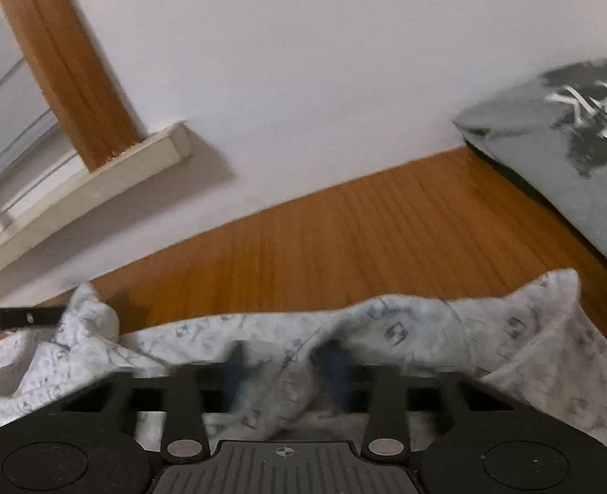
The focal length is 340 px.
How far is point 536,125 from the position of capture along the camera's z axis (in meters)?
0.215

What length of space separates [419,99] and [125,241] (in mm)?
337

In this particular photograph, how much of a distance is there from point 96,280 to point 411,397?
15.99 inches

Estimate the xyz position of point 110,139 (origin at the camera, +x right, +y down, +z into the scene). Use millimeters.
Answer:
(-177, -103, 273)

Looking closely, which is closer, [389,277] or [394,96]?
[389,277]

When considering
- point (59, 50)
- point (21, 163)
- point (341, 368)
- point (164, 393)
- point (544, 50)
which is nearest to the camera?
point (164, 393)

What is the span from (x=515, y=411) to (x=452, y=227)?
0.188 meters

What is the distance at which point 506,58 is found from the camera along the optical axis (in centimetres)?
26.0

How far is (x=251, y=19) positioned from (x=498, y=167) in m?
0.244

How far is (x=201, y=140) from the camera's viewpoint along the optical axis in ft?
0.963

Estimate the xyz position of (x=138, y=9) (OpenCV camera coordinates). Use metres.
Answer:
(-0.136, -0.207, 0.217)

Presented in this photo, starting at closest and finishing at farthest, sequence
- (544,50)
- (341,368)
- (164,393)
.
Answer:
(164,393) < (341,368) < (544,50)

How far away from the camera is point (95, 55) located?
23.0 centimetres

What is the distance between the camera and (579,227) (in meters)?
0.158

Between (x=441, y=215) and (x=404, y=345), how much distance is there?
0.147 metres

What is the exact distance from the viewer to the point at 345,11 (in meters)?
0.240

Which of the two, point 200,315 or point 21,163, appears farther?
point 21,163

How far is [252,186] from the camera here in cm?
32.7

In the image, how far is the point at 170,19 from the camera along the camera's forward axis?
22.8 cm

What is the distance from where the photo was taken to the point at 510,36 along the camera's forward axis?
24.7cm

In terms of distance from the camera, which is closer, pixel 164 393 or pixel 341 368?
pixel 164 393

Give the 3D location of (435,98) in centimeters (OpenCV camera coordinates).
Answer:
(12.5, -14.1, 28.6)

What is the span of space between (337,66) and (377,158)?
0.317 ft
